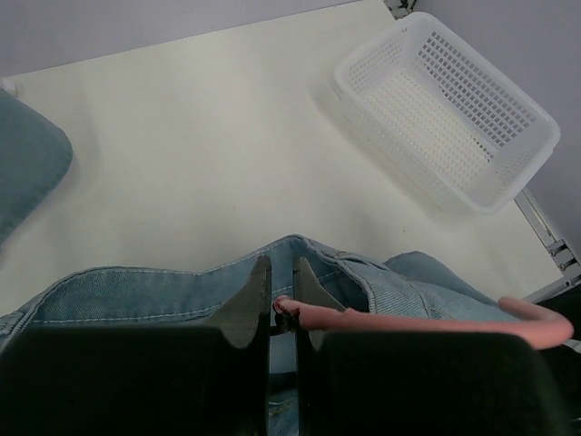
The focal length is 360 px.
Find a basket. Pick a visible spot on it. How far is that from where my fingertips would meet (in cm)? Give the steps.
Where the fingertips would meet: at (287, 267), depth ≈ 14.9 cm
Basket: at (460, 129), depth ≈ 70.7 cm
Forward = object depth − fingertip depth = 70.7 − 14.9 = 55.8 cm
Right of the fingertips ≈ 34.2 cm
Down from the fingertips ≈ -20.4 cm
Distance = √(forward² + right² + down²) = √(55.8² + 34.2² + (-20.4)²) = 68.6 cm
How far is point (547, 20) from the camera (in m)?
0.59
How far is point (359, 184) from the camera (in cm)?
63.3
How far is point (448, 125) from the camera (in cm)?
70.7
